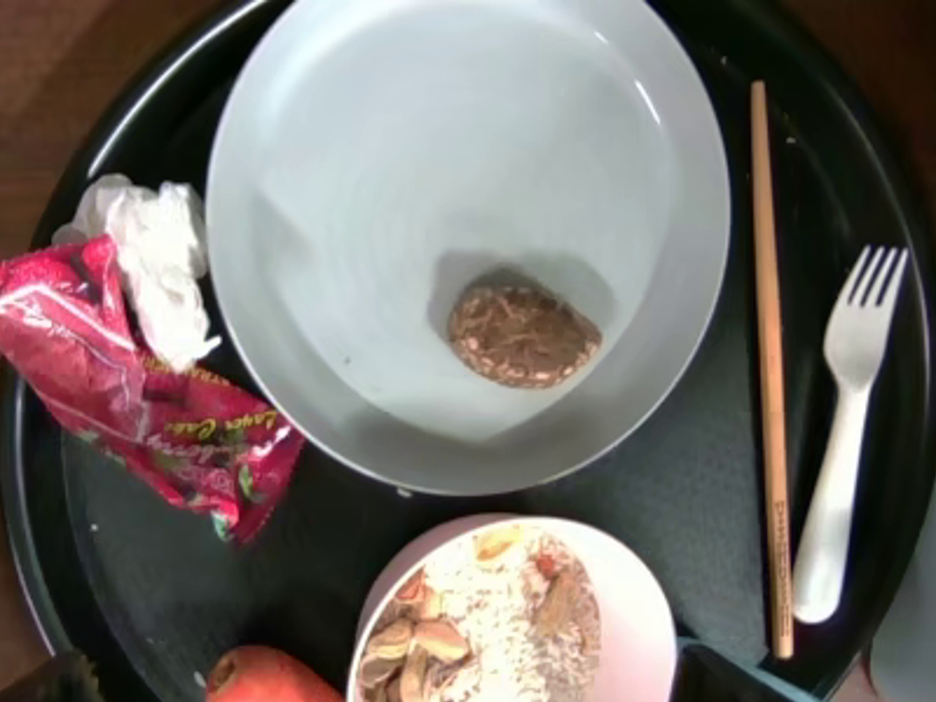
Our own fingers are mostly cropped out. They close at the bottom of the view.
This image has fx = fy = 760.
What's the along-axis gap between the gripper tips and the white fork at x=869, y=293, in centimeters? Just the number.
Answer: 22.9
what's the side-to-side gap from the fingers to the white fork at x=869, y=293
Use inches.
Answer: right by 7.7
